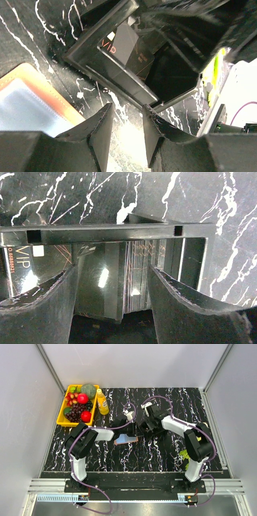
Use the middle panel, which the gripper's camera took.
(1) distance gripper fingertips→the cards at (104, 272)?
A. 4.8cm B. 2.4cm
Solution: B. 2.4cm
